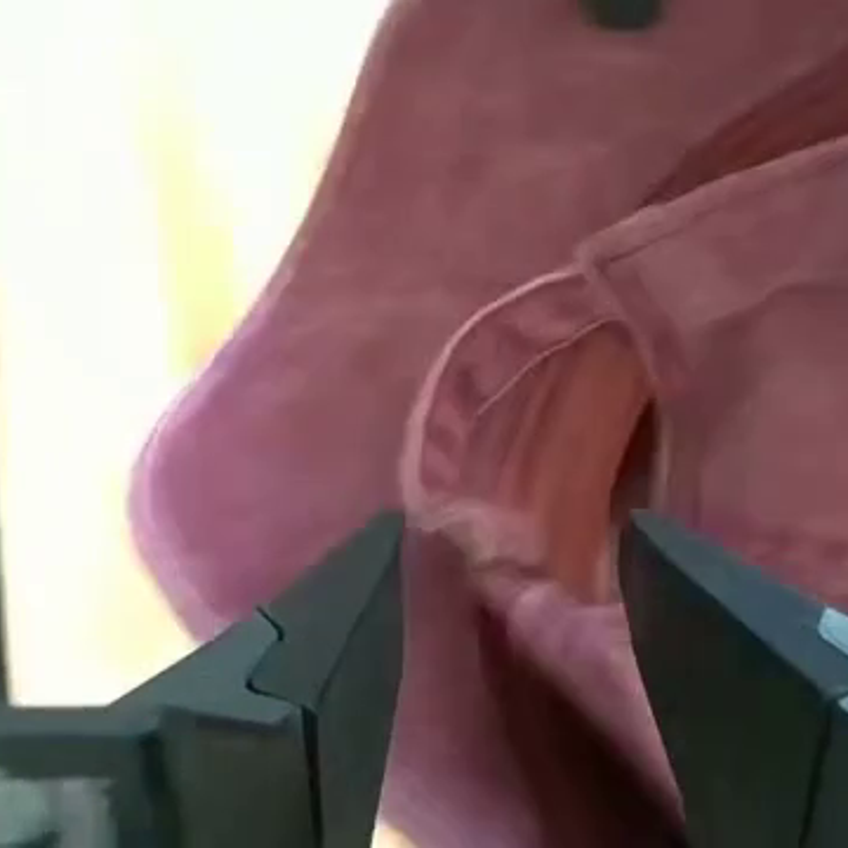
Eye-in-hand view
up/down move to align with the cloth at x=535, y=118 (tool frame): 2.4 in up.
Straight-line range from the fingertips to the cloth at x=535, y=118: 3.9 in.
